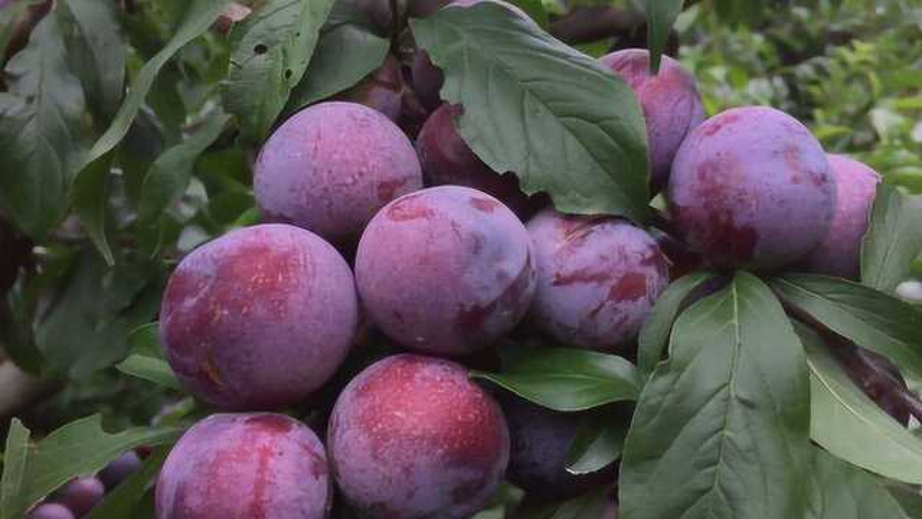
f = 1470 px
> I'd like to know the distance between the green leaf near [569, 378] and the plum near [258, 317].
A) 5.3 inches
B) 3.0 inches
B) 3.0 inches
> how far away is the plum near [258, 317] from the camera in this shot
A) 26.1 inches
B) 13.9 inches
B) 13.9 inches
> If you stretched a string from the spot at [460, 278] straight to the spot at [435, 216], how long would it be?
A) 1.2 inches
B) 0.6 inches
B) 0.6 inches
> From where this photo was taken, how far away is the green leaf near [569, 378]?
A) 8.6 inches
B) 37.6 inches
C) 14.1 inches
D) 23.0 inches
C) 14.1 inches
